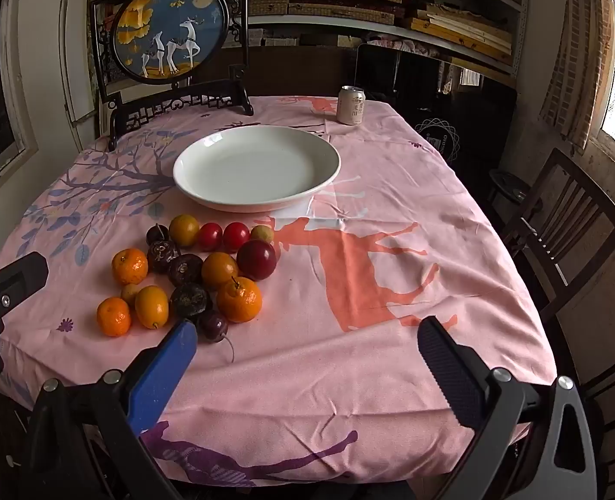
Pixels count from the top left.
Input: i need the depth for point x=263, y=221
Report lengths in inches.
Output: 12.8 in or so.
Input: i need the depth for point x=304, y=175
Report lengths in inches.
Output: 15.7 in or so.
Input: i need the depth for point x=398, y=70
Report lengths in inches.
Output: 39.6 in or so.
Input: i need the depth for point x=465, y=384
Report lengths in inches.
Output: 2.6 in or so.
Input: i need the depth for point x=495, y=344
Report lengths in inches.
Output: 8.2 in or so.
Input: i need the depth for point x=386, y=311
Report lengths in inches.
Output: 9.7 in or so.
